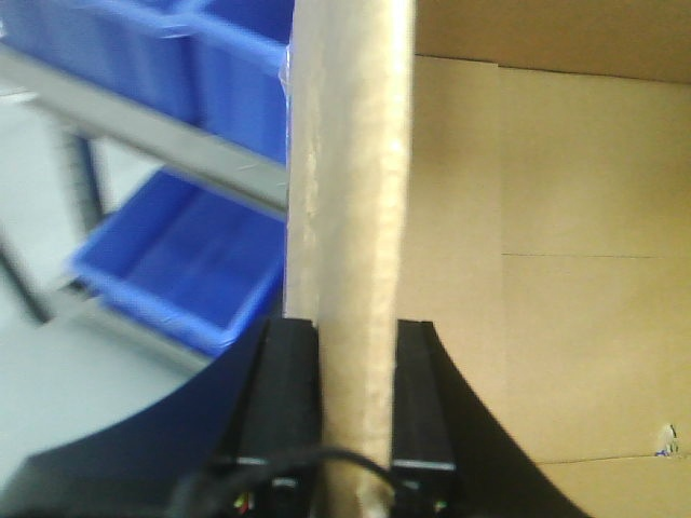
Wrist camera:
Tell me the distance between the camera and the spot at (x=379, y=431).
76 mm

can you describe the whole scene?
a black gripper is at the bottom of the view, with the edge of a cardboard box running up between its fingers. the inside of the box fills the right side and looks mostly empty, apart from a tiny scrap or mark near the lower right. on the left, out of focus, there are blue plastic bins on a grey metal rack above a pale floor.

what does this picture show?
a close view of the edge of an open cardboard box between dark gripper fingers, with blurry plastic bins on a rack behind it.

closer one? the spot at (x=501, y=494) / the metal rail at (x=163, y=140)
The spot at (x=501, y=494)

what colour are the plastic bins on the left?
bright blue

